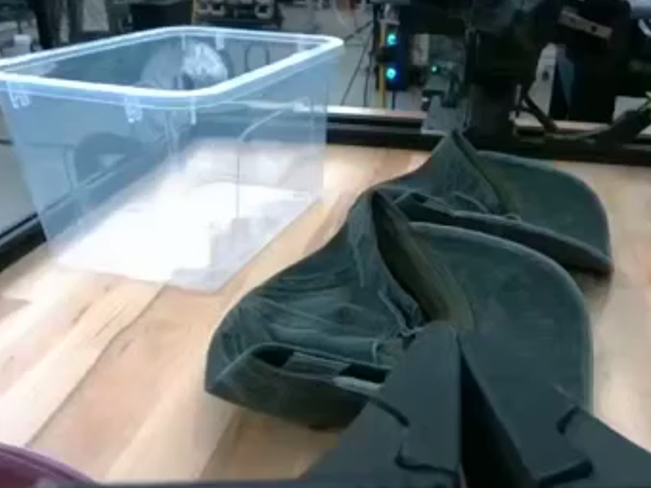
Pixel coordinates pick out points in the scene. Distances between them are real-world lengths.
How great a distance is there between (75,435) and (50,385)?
0.139 ft

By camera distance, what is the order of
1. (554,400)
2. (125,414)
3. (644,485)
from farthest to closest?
(125,414) → (554,400) → (644,485)

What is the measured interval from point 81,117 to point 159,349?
153 mm

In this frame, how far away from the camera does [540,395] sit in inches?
2.95

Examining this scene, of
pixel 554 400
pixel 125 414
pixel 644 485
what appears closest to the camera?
pixel 644 485

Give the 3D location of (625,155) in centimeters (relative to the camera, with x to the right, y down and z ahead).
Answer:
(34.2, -10.1, 67.0)

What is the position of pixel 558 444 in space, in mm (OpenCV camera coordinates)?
(25, 21, 63)

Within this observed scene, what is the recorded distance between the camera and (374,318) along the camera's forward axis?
1.162 feet

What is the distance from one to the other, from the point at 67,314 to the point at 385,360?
0.198 m

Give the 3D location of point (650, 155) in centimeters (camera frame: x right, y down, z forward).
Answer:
(36.8, -10.0, 66.0)

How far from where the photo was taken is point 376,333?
13.63 inches

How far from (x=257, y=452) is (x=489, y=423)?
229 mm

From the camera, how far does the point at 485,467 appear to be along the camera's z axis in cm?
8.0

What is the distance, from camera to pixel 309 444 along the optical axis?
0.288m

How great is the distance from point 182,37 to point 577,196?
1.231ft

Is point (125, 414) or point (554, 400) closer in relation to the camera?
point (554, 400)

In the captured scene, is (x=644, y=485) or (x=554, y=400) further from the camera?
(x=554, y=400)

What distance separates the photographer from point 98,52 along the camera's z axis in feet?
1.643

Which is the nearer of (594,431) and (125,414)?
(594,431)

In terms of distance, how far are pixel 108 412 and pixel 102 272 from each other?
0.434 ft

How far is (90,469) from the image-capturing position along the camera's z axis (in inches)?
11.48

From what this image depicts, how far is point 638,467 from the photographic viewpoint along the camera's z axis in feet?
0.187

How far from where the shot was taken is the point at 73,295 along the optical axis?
16.11 inches
